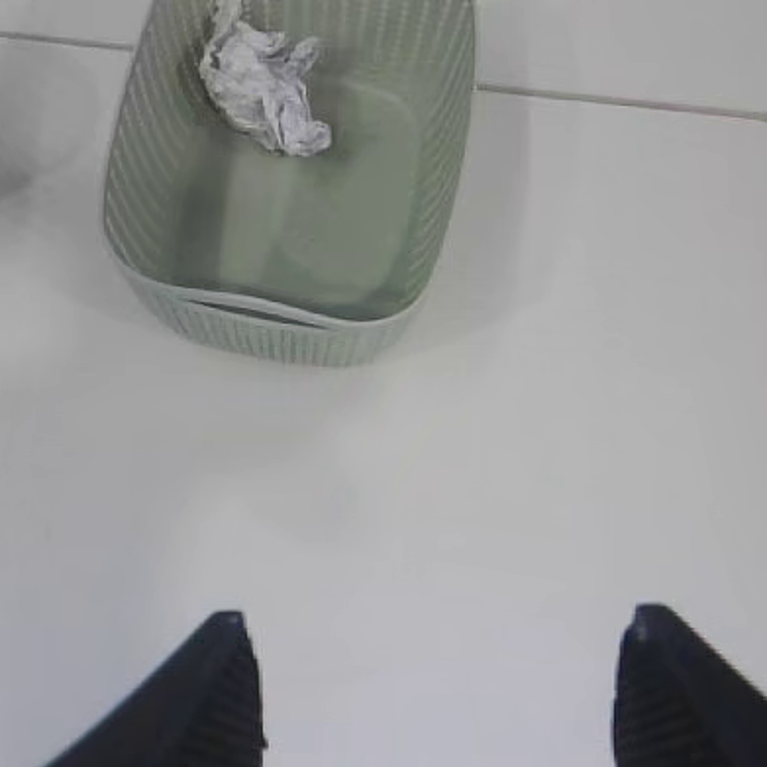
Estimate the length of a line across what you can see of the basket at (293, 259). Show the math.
Real size ≈ 16.1 cm
Edges: (108, 158), (456, 187)
Size in pixels = sqrt((456 - 108)^2 + (187 - 158)^2) = 349 px
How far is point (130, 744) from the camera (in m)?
0.085
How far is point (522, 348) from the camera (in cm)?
52.3
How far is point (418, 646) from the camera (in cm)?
46.8
